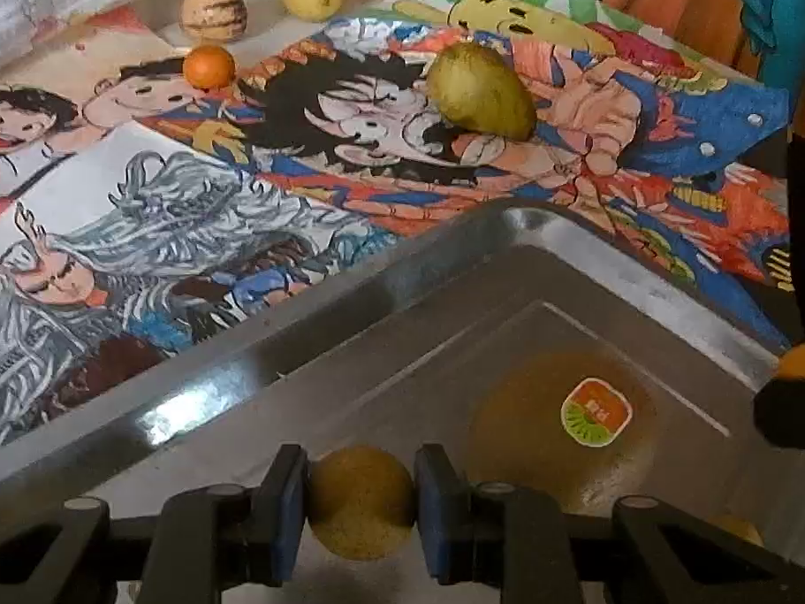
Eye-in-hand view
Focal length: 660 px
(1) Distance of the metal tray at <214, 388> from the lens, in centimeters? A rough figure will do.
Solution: 22 cm
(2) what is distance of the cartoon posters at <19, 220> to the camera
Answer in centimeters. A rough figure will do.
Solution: 28 cm
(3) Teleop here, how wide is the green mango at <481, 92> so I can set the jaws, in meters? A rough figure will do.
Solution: 0.07 m
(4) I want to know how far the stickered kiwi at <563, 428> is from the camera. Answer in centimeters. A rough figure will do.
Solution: 17 cm
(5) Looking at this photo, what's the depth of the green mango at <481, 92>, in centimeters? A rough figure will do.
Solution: 37 cm
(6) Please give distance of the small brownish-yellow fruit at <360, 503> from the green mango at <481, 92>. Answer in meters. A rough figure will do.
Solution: 0.30 m
